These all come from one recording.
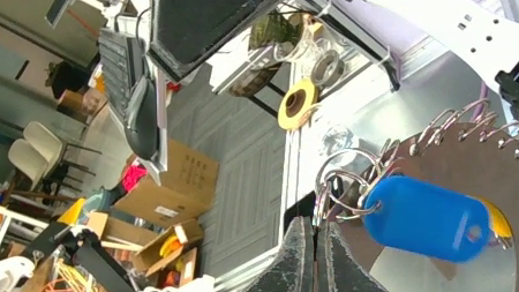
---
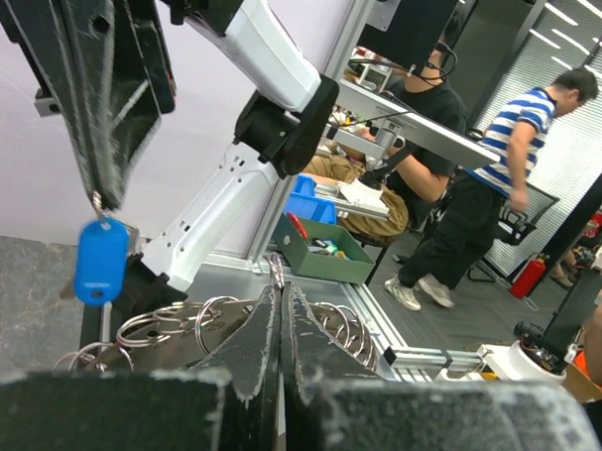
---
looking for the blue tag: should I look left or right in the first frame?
Right.

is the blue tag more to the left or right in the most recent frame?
Left.

